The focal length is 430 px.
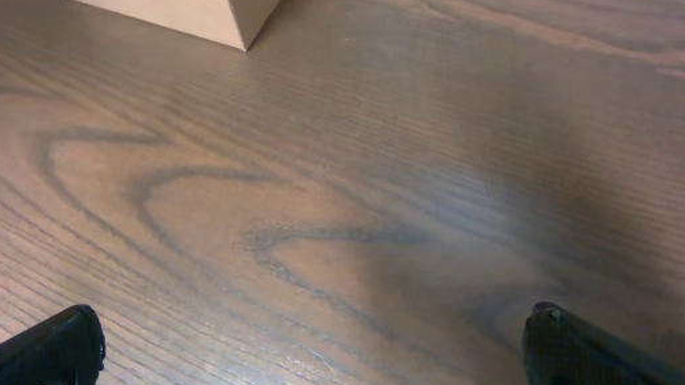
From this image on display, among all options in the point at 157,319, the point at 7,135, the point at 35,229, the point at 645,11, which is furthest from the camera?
the point at 645,11

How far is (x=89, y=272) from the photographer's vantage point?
27.0 cm

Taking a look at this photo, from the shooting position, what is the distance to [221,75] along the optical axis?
33.1cm

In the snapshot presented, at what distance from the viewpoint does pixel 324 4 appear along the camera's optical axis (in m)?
0.357

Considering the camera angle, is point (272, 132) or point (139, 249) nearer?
point (139, 249)

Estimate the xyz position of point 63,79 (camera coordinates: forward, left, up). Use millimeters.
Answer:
(332, 228, 93)

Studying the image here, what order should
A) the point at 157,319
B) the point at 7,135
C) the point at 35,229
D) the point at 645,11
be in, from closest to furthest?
the point at 157,319, the point at 35,229, the point at 7,135, the point at 645,11

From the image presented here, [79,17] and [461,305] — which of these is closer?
[461,305]

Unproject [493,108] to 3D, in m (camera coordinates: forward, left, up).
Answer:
(0.313, -0.106, 0.060)

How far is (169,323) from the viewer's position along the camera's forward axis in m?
0.257

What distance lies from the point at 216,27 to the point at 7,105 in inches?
7.14

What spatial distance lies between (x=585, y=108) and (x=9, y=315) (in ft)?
1.336

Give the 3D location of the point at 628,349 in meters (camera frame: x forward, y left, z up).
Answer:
(0.075, -0.047, -0.026)

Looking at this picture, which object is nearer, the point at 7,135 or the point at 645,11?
the point at 7,135

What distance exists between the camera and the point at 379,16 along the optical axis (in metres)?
0.351

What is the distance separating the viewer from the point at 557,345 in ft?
0.286

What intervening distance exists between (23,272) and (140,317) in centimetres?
9.1

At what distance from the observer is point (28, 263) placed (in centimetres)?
27.3

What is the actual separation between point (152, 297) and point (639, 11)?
0.411 metres

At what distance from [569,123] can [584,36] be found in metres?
0.081

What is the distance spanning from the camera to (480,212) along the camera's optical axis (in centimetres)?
28.2

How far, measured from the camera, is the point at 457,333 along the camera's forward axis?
0.253 m

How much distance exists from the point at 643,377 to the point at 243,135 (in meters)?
0.276
